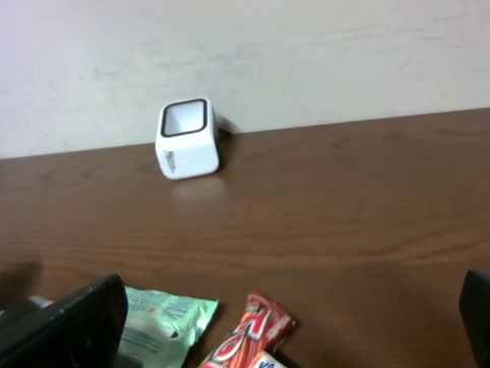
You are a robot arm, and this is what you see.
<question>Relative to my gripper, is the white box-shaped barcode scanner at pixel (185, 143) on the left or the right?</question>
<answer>left</answer>
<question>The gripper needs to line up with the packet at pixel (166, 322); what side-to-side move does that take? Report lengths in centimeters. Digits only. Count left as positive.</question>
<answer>9.7</answer>
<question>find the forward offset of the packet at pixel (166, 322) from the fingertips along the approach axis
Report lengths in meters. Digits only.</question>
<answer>0.116</answer>
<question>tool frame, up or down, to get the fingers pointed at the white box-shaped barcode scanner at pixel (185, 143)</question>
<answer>down</answer>
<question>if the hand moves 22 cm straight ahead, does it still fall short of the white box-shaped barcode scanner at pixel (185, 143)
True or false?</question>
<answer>true</answer>
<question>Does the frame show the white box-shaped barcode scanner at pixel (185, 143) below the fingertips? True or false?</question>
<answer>false</answer>
